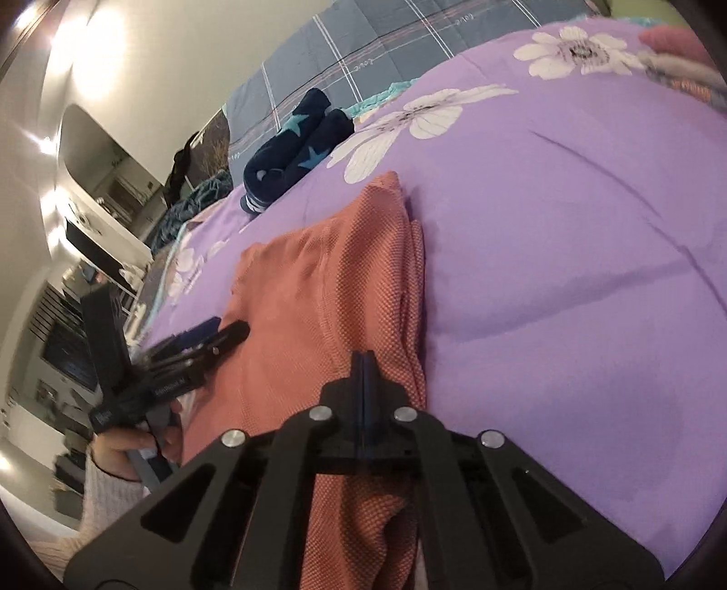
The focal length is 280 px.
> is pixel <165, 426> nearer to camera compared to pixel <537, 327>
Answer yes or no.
no
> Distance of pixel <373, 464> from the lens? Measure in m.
0.067 m
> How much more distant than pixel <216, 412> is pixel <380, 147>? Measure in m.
0.069 m
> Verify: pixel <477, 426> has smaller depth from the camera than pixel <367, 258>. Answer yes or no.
yes
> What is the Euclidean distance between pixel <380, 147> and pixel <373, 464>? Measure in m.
0.249 m
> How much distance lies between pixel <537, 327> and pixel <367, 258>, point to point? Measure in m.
0.087 m
